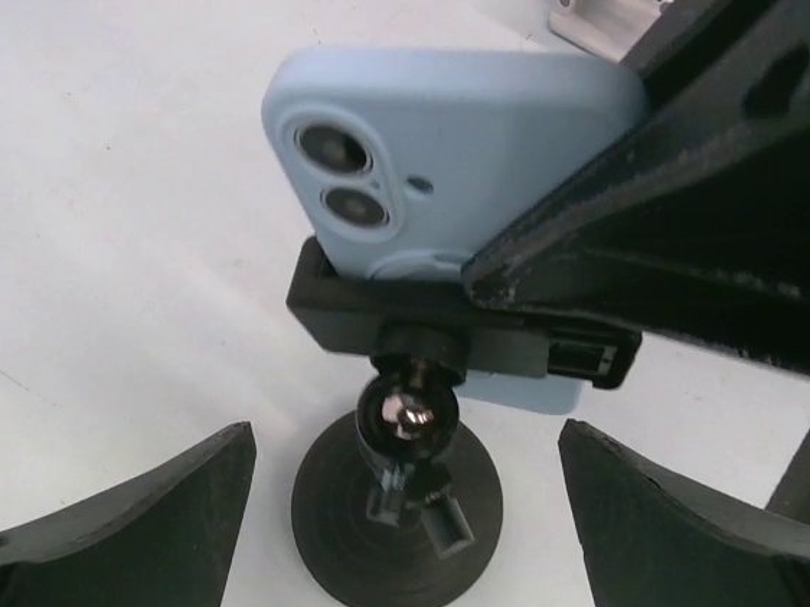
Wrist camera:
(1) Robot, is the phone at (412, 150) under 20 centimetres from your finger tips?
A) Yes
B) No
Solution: A) Yes
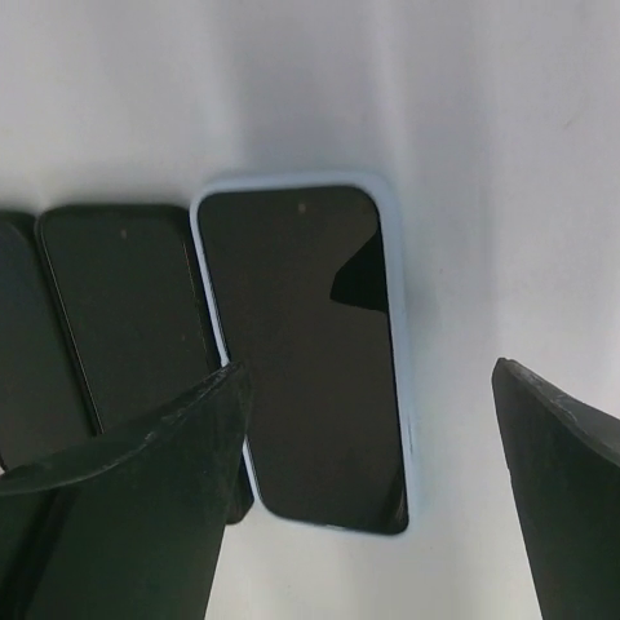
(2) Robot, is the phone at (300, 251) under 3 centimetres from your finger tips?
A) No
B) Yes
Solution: A) No
